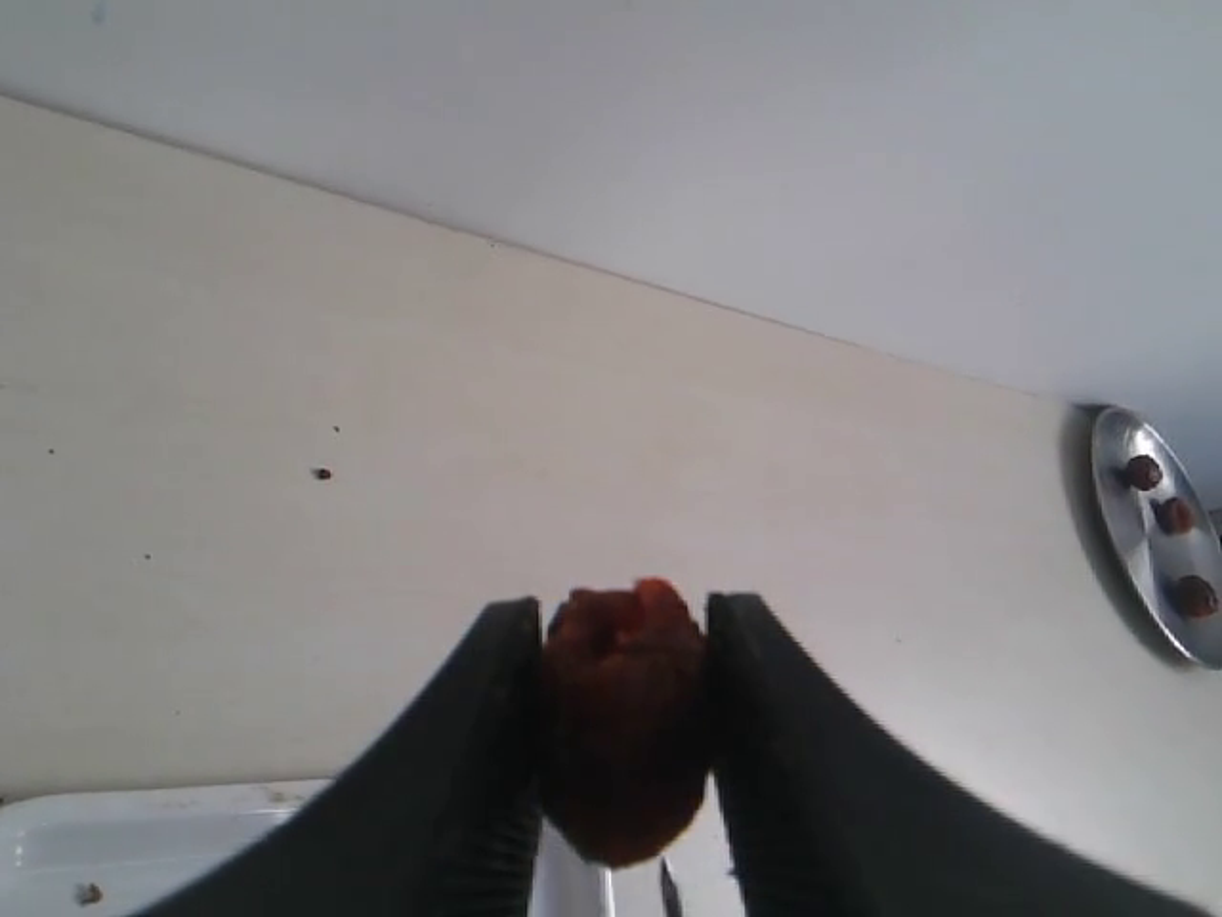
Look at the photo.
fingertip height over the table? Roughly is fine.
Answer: 19 cm
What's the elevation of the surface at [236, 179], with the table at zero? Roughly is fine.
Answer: 0 cm
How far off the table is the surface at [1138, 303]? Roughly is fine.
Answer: 11 cm
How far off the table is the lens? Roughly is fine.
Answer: 28 cm
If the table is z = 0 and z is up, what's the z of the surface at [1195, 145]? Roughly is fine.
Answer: 20 cm
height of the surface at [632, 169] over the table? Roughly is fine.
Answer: 7 cm
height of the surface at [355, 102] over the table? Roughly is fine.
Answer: 5 cm
